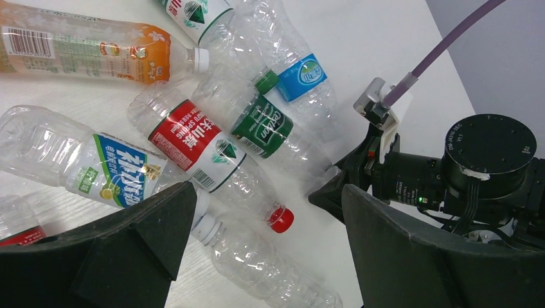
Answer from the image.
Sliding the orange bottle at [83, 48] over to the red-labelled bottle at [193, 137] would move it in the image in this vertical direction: down.
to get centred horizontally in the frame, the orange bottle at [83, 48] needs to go right.
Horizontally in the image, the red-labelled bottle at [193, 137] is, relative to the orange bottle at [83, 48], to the right.
